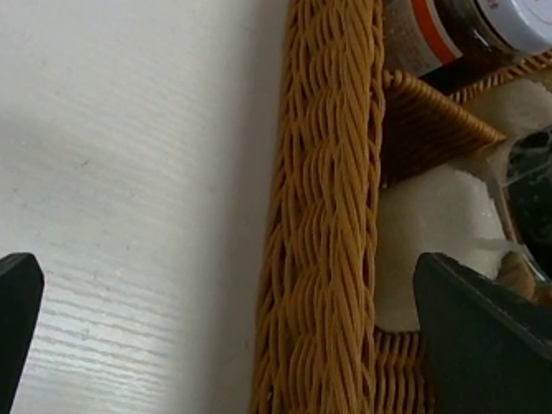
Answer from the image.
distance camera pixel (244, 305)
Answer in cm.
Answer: 25.7 cm.
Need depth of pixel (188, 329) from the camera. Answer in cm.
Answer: 23.9 cm.
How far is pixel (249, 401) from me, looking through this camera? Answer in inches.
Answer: 9.6 in.
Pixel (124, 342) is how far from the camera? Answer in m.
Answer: 0.222 m.
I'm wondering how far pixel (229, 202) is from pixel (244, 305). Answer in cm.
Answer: 4.3 cm.
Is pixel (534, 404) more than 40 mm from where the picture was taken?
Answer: Yep.
